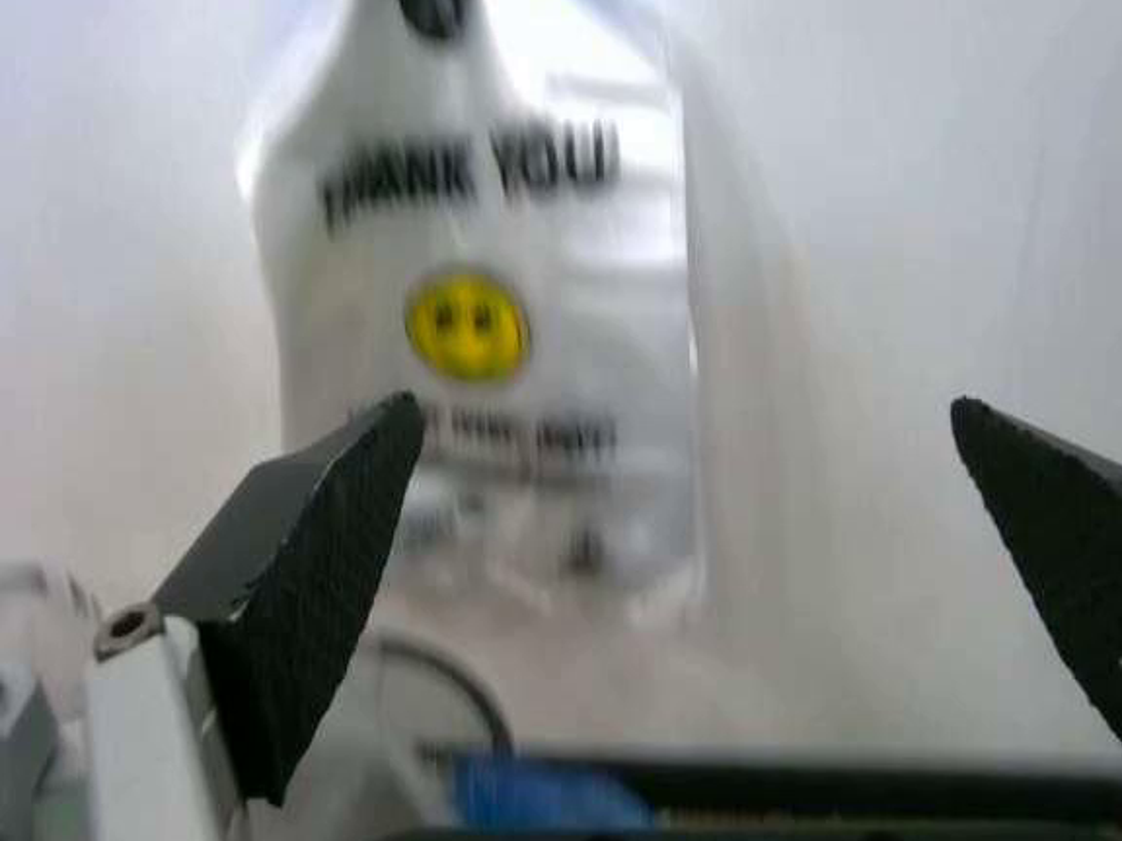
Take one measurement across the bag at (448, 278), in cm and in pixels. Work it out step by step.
Actual size ≈ 26.0 cm
Edges: (270, 289), (686, 265)
Size in pixels = √((686 - 270)² + (289 - 265)²) = 417 px
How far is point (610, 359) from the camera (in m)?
0.41
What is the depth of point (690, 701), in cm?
54.2
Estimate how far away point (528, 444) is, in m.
0.45
